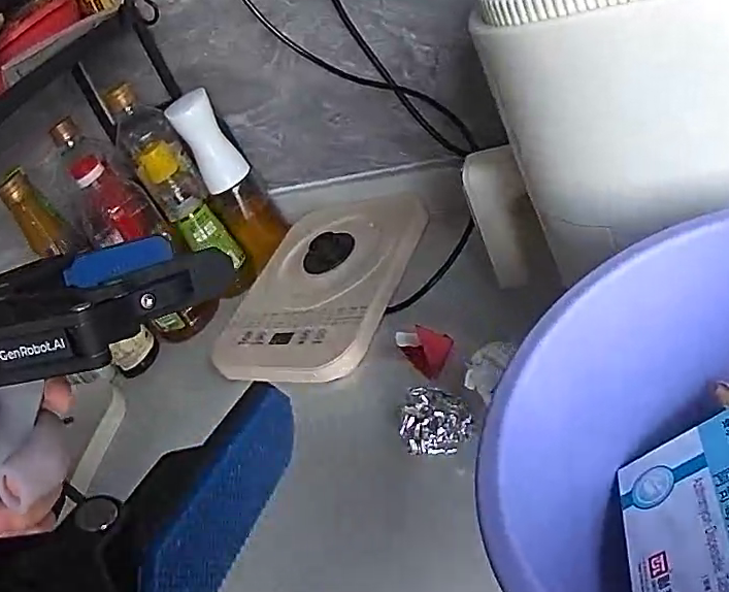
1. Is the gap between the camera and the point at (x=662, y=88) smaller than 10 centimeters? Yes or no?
No.
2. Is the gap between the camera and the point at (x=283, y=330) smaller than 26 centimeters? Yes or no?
No.
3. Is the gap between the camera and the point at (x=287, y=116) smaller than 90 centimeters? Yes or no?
Yes.
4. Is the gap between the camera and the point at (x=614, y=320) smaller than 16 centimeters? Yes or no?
No.
